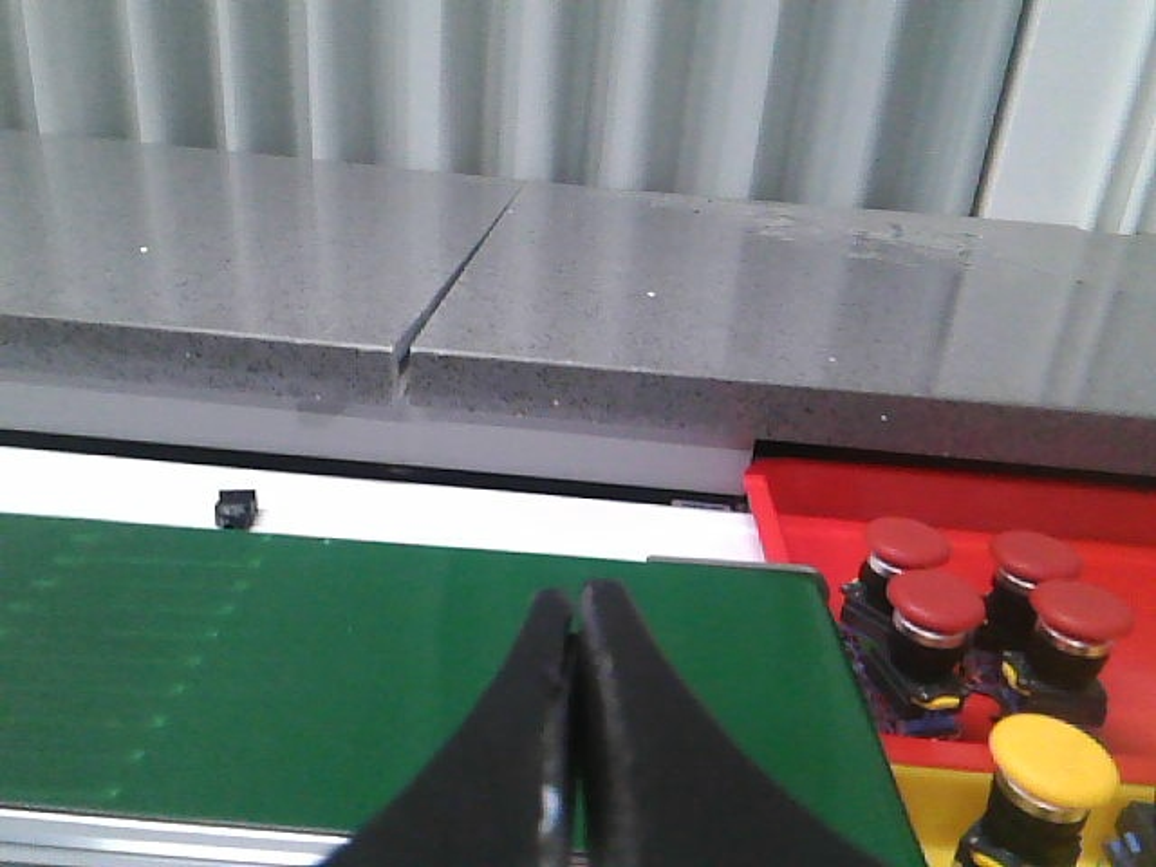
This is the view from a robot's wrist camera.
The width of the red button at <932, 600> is 0.035 m.
